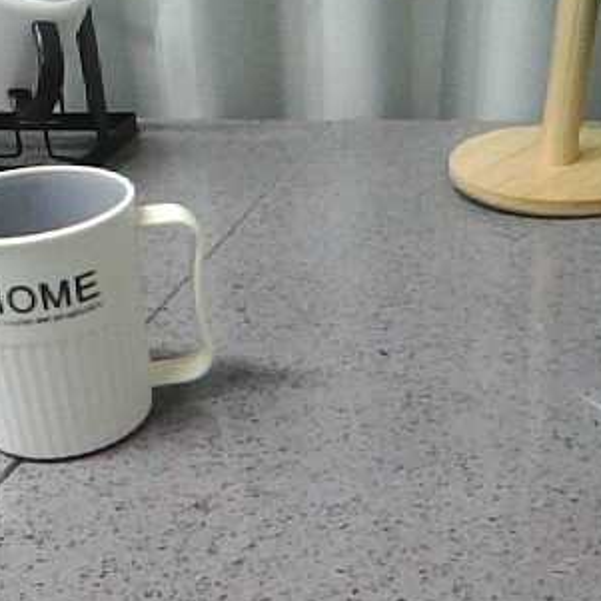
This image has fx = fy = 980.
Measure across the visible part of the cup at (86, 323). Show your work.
Real size ≈ 11.5 cm
Edge pixels: (39, 167), (121, 436)
Size in pixels = sqrt((121 - 39)^2 + (436 - 167)^2) = 281 px
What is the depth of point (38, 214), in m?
0.41
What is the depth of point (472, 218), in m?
0.57
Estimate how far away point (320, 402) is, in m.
0.41
